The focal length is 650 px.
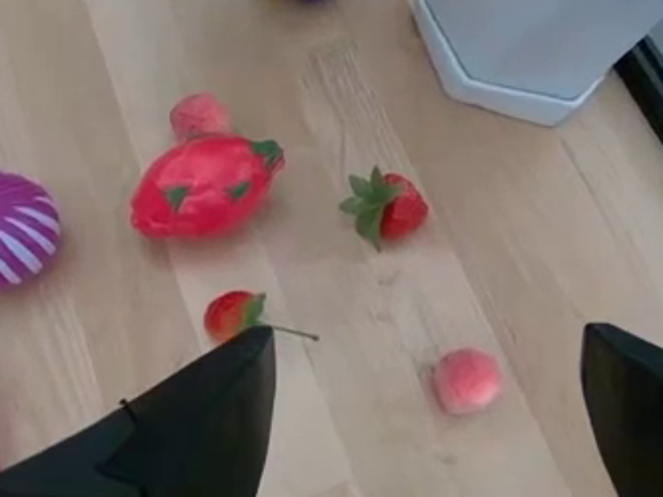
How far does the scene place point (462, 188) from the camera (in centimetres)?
36.2

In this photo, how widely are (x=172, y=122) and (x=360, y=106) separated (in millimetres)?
106

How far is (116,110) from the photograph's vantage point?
1.164ft

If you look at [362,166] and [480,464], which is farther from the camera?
[362,166]

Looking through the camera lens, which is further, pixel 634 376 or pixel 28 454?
pixel 28 454

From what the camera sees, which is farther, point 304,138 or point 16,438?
point 304,138

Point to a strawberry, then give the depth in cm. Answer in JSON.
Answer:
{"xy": [388, 206], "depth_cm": 32.3}

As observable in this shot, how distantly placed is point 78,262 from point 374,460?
17.1 centimetres

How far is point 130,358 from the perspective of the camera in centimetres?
30.6

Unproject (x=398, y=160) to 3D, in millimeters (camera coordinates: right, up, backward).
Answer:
(38, 50, -364)

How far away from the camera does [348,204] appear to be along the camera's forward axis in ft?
1.130

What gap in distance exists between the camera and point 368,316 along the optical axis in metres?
0.327

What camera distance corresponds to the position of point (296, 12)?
395 millimetres

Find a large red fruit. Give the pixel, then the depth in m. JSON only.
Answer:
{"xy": [202, 188], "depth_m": 0.297}

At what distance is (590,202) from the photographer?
0.368m

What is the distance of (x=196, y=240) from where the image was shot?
331mm

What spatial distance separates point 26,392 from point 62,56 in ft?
0.603

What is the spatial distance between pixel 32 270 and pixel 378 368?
0.166 metres

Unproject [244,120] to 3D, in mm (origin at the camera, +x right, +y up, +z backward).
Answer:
(-48, 71, -362)
